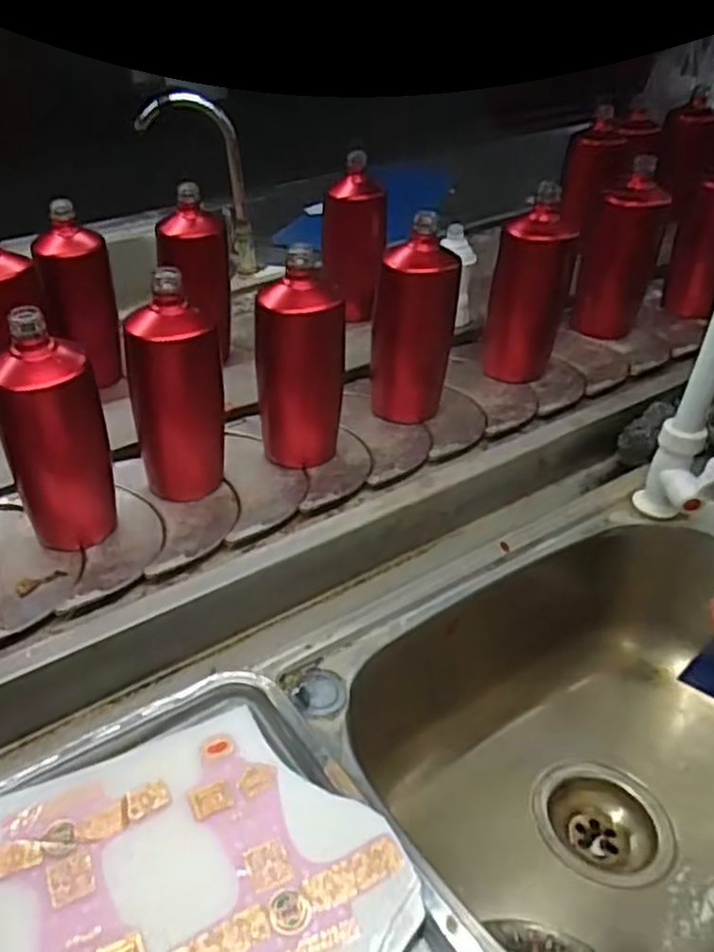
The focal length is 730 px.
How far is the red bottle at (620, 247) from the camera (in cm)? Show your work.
Edge pixels: (646, 154), (596, 339)
Physical span ≈ 23.9 cm
Span in the image = √((646 − 596)² + (339 − 154)²) = 192 px
Distance = focal length × physical span ÷ span in the image = 730 × 23.9 ÷ 192 = 90.9 cm
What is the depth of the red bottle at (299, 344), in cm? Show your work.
Edge pixels: (299, 246), (299, 470)
Physical span ≈ 21.2 cm
Span in the image = 470 − 246 = 224 px
Distance = focal length × physical span ÷ span in the image = 730 × 21.2 ÷ 224 = 69.1 cm
